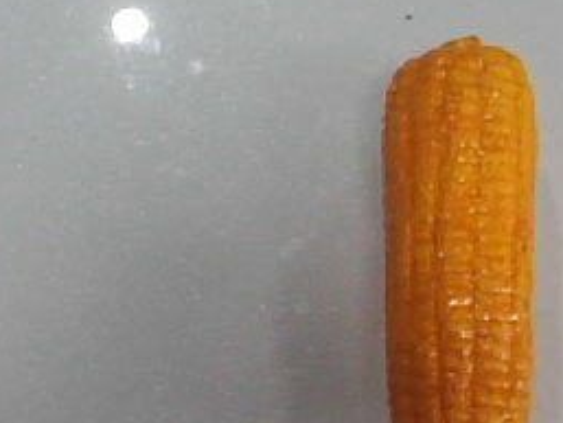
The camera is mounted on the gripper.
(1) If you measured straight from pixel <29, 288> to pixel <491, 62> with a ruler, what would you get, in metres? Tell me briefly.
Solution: Pixel <29, 288> and pixel <491, 62> sit about 0.155 metres from each other.
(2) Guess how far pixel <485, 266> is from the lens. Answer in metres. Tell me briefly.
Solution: Pixel <485, 266> lies at roughly 0.286 metres from the camera.
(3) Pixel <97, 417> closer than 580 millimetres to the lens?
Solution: Yep.
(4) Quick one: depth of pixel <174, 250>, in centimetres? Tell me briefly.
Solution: Pixel <174, 250> lies at roughly 33.7 centimetres from the camera.
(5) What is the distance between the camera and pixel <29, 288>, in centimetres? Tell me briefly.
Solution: Pixel <29, 288> sits 33.6 centimetres from the camera.
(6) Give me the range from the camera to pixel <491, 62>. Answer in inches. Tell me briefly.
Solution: Pixel <491, 62> appears at a camera distance of 12.0 inches.
